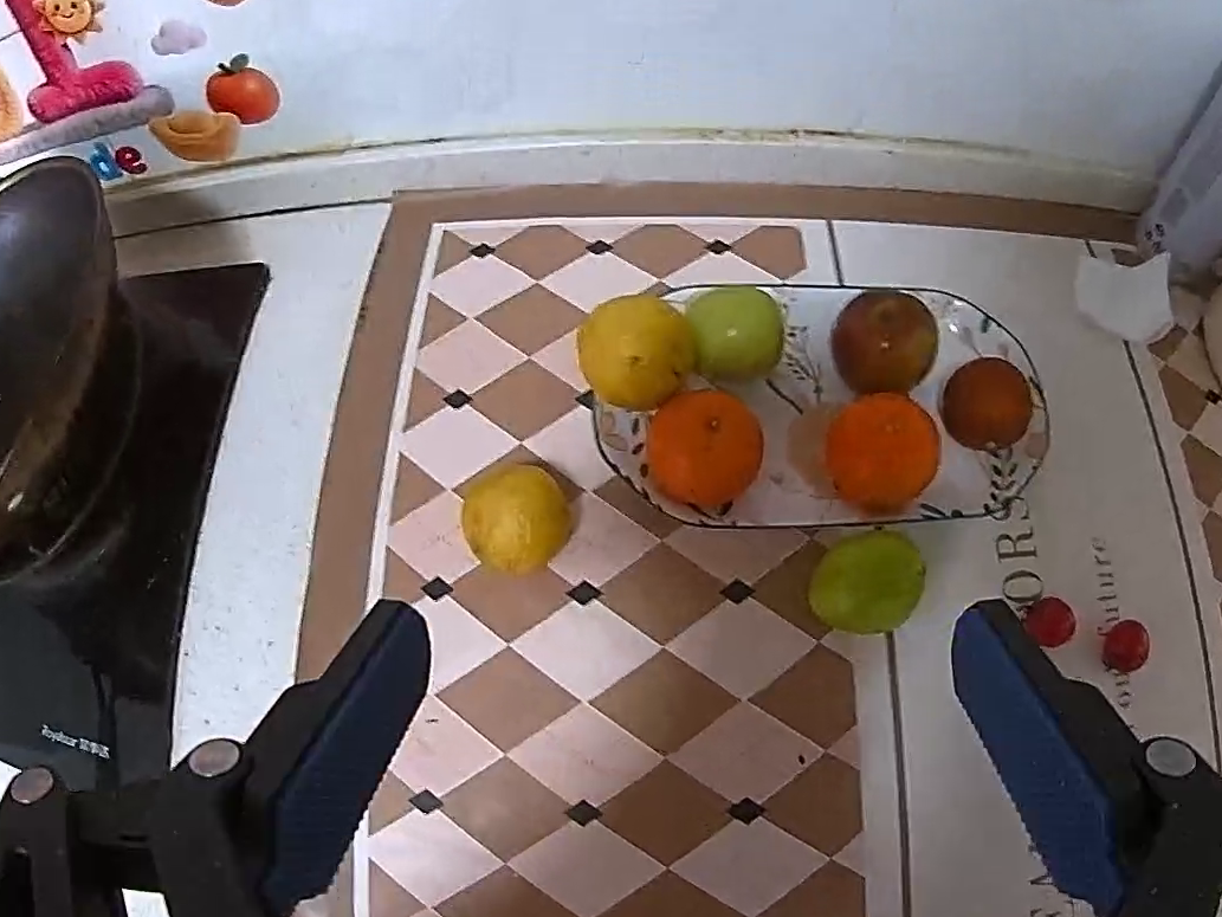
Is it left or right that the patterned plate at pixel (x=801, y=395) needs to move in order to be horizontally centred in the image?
left
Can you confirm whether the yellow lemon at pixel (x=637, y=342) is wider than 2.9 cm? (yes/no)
yes
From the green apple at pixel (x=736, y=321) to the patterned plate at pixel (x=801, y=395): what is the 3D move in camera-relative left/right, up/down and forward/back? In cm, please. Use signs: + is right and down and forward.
[4.2, 4.1, 3.5]
